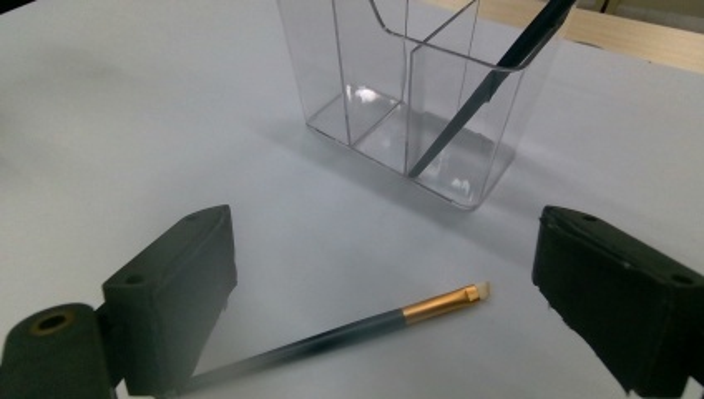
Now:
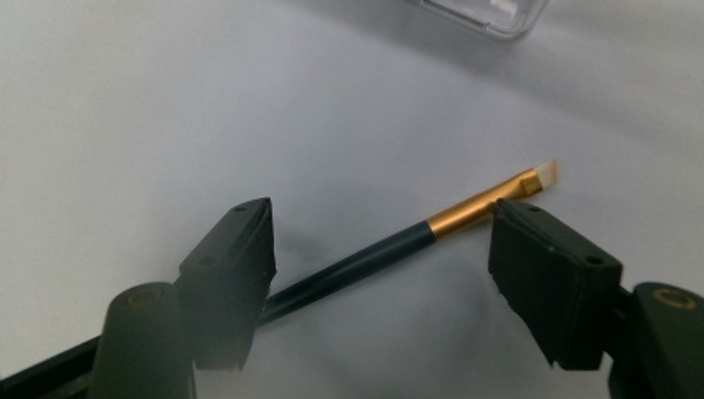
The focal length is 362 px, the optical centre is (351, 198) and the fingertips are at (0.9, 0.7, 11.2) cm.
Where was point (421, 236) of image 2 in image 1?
[392, 319]
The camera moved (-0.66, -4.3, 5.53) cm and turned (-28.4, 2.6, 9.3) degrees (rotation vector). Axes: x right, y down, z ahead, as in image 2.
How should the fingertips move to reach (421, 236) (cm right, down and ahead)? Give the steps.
In image 1: (392, 319)
Lens distortion: small
Corrected for the turn = (392, 319) rotated by (28.4, -2.6, -9.3) degrees = (378, 129)
Shift in y = 129 - 236 = -107 px
Pixels from centre = 129 - 198 = -69 px
Depth = (focal length · move down - pixels from centre · move ahead) / shift = (362 · (-4.3) - (-69) · 5.53) / (-107) = (-1556.6 - (-381.57)) / (-107) = -1175.03 / (-107) = 11.0 cm
Right of the camera = (x - centre x) · depth / focal length = (421 - 351) · 11.0 / 362 = 2.1 cm
Down from the camera = (y - centre y) · depth / focal length = (236 - 198) · 11.0 / 362 = 1.2 cm
Offset = (right, down, depth) - fingertips = (2.1, 1.2, 11.0) - (0.9, 0.7, 11.2) = (1.2, 0.5, -0.2) cm
Between the fingers? yes
